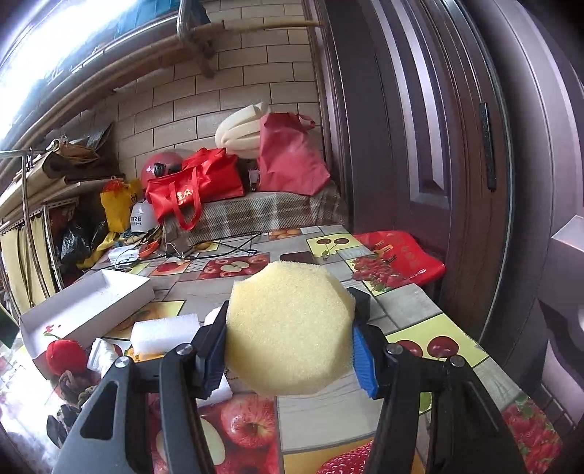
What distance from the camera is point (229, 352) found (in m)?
0.093

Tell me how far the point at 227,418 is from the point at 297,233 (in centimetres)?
56.5

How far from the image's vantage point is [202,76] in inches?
35.91

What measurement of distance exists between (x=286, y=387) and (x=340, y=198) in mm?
769

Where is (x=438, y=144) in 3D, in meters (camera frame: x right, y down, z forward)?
(0.418, -0.288, 0.483)

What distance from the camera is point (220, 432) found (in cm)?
14.1

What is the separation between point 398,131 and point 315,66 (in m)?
0.542

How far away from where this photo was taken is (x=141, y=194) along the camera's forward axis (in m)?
0.971

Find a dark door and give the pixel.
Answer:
(456, 146)

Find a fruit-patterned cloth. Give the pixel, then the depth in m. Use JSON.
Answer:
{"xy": [329, 412], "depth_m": 0.159}

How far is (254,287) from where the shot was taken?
111 mm

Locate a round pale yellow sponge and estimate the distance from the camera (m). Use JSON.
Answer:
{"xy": [290, 328], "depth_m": 0.098}

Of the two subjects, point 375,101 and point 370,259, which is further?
point 375,101

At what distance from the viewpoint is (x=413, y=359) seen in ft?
0.216

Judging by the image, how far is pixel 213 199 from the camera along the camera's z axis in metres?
0.810

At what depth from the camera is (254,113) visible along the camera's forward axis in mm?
752

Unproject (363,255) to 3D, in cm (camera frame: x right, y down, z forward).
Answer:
(16.2, 1.8, 47.2)

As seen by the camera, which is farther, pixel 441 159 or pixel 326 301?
pixel 441 159

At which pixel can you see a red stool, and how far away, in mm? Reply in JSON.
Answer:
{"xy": [398, 255], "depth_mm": 665}

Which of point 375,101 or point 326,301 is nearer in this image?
point 326,301

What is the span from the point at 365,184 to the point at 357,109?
0.968ft
